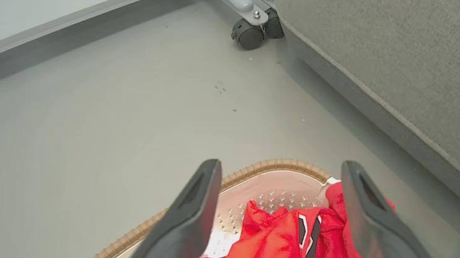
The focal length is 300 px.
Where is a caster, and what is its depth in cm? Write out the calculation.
Position in the image: (246, 33)
Edges: (233, 29), (262, 42)
Apparent size = √((262 - 233)² + (42 - 29)²) = 32 px
Real size ≈ 6.3 cm
Distance = focal length · real size / apparent size = 300 · 6.3 / 32 = 59.1 cm
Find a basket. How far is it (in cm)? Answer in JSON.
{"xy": [284, 182], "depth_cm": 32.6}
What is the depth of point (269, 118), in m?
0.531
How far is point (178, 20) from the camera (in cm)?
65.9
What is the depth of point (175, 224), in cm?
7.8
